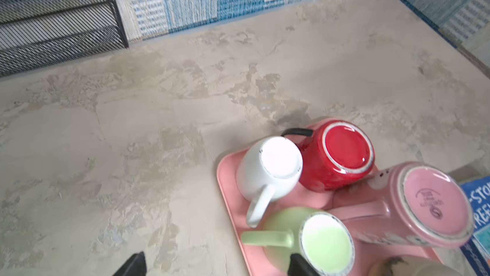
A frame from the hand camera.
The sideways direction that takes the gripper away from the white mug at (269,167) is left.
Toward the white mug at (269,167), the green mug at (304,231) must move in the image in this vertical direction: up.
Sliding the white mug at (269,167) over to the green handle would move it in the image in this vertical direction: down.
Looking at the gripper, you'd find the green handle off to the right in this shot.
To avoid the green mug at (304,231), the gripper should sidestep left.
